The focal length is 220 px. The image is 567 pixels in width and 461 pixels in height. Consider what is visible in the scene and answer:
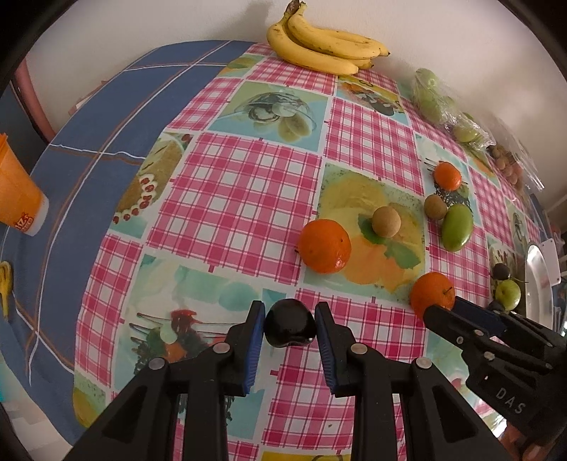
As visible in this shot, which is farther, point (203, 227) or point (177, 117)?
point (177, 117)

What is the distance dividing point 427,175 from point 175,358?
31.3cm

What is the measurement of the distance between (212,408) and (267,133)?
0.219 metres

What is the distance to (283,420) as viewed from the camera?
0.117 m

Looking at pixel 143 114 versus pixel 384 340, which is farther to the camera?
pixel 143 114

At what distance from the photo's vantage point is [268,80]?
0.232 metres

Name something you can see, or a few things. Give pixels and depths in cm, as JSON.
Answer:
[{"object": "dark plum", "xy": [290, 327], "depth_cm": 10.4}]

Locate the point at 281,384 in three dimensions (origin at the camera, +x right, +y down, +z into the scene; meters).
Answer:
(-0.004, 0.091, 0.127)

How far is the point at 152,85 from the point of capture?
0.214 metres

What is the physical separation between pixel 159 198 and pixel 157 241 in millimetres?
40

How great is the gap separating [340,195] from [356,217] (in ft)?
0.078

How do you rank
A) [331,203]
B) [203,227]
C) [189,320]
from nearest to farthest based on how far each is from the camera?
[189,320] < [203,227] < [331,203]

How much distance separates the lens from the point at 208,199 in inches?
6.46

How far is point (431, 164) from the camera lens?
0.740 feet

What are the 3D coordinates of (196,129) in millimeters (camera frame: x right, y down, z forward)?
(-94, -124, 187)

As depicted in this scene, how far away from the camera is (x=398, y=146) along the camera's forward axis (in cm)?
22.2

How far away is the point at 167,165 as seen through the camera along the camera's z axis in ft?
0.555

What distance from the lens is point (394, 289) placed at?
0.161m
